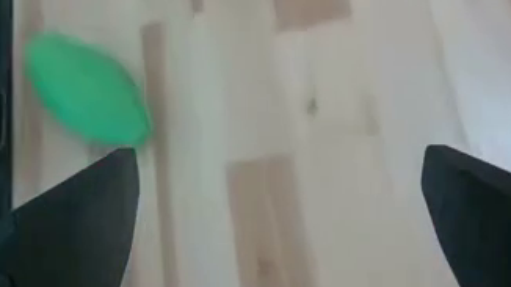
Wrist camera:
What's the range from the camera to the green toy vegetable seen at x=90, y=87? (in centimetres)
29.4 centimeters, roughly.

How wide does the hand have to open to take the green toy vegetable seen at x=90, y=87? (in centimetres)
Just about 4.9 centimeters.

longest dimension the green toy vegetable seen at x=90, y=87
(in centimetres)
I'd say 9.2 centimeters.

